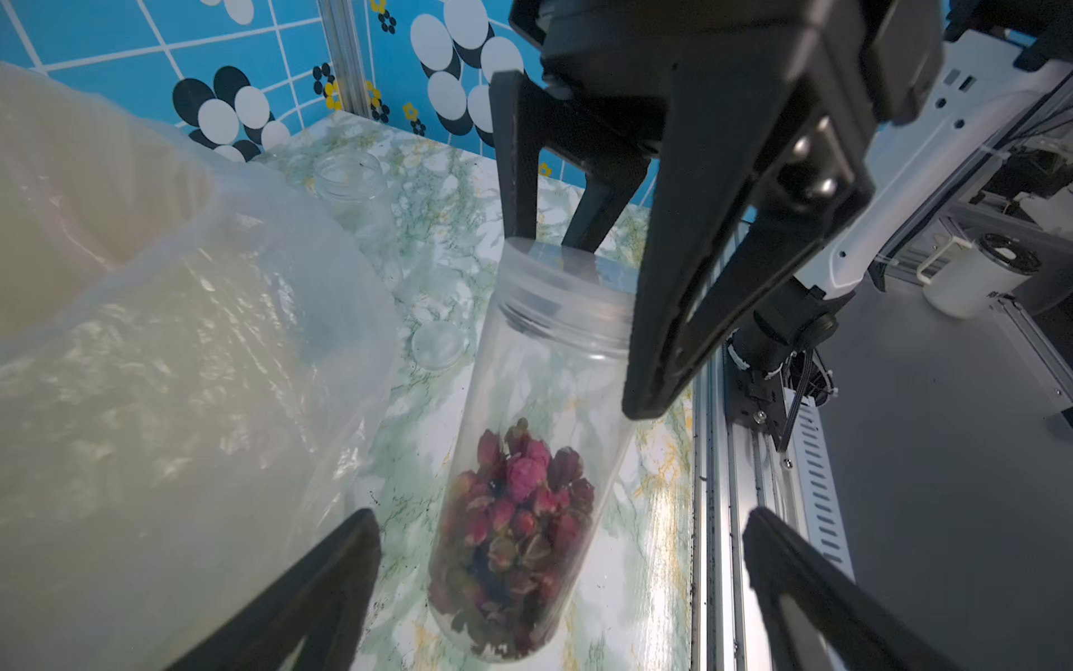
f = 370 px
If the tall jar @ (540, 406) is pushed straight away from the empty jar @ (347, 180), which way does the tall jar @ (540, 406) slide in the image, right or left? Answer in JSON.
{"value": "right"}
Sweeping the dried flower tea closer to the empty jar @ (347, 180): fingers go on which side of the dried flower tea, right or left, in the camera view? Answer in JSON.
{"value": "right"}
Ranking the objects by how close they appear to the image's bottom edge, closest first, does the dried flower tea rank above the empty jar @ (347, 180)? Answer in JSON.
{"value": "yes"}
